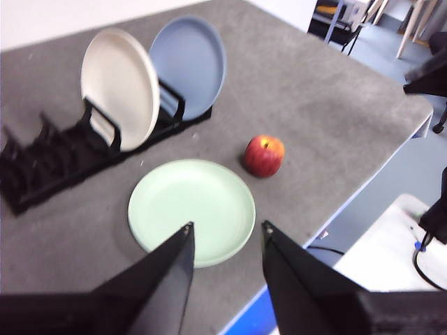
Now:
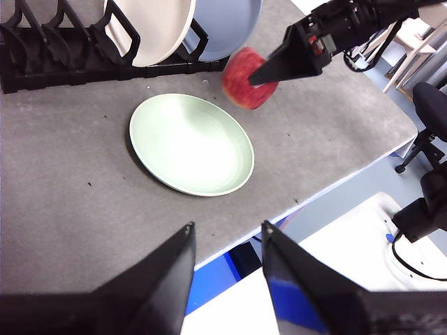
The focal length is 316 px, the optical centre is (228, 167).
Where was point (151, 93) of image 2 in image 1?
[146, 169]
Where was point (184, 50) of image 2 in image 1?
[166, 115]
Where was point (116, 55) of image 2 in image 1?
[104, 146]
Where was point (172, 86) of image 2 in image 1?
[164, 154]
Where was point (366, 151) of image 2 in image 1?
[376, 152]
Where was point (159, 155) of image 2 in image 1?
[163, 232]
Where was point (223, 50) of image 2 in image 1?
[202, 104]
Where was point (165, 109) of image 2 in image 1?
[160, 182]
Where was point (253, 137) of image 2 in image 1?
[252, 178]
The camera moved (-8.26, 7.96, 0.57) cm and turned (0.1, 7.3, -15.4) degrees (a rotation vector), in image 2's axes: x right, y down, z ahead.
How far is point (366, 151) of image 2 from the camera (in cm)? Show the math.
Match in image 1: (376, 152)
Lens distortion: small
With the camera's turn undone = (376, 152) rotated by (-0.1, -7.3, 15.4) degrees = (329, 186)
Disparity in x = 329 − 366 = -37 px
Pixels from centre = 329 − 228 = 101 px
Depth = (focal length × move right − pixels from centre × move ahead) ÷ disparity = (316 × (-8.26) − 101 × 0.57) ÷ (-37) = (-2610.16 − 57.57) ÷ (-37) = -2667.73 ÷ (-37) = 72.1 cm
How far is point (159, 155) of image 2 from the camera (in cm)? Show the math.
Match in image 1: (163, 232)
Lens distortion: small
With the camera's turn undone = (163, 232) rotated by (-0.1, -7.3, 15.4) degrees = (104, 209)
Disparity in x = 104 − 159 = -55 px
Pixels from centre = 104 − 228 = -124 px
Depth = (focal length × move right − pixels from centre × move ahead) ÷ disparity = (316 × (-8.26) − (-124) × 0.57) ÷ (-55) = (-2610.16 − (-70.68)) ÷ (-55) = -2539.48 ÷ (-55) = 46.2 cm
